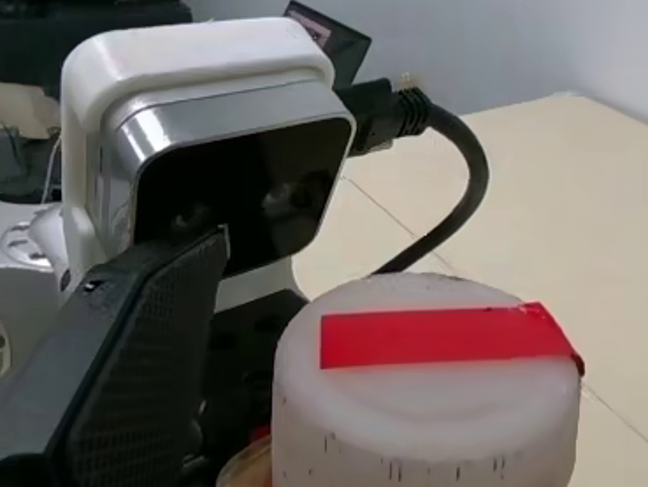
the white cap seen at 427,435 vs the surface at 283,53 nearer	white cap seen at 427,435
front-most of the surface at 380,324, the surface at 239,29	surface at 380,324
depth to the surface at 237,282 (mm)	157
